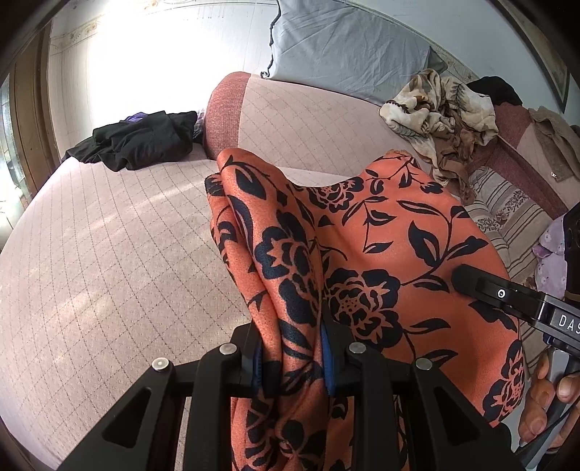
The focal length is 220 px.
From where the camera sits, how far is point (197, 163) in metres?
0.488

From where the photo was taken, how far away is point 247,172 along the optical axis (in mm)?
130

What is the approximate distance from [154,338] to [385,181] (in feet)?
1.058

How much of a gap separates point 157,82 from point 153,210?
617mm

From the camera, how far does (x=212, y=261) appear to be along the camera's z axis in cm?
31.7

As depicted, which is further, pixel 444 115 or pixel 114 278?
pixel 444 115

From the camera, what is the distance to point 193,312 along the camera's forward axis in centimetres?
25.8

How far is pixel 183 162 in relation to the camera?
0.473m

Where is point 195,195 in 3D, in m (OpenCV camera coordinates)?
(-0.191, -0.107, 0.408)

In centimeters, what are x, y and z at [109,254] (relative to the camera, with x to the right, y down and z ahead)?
(-29.8, 1.0, 27.6)

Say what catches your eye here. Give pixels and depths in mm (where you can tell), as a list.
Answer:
- pink quilted bed [108,272]: 257 mm
- crumpled beige floral cloth [442,112]: 538 mm
- padded headboard [308,123]: 510 mm
- grey-blue pillow [344,54]

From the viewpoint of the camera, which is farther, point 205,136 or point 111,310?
point 205,136

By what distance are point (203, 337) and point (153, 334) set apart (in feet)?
0.227

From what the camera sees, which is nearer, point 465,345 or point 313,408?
point 313,408

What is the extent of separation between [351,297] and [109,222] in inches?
16.74

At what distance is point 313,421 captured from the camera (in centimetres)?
7.7

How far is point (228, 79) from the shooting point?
0.500 meters

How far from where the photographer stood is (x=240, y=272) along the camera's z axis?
0.365 feet
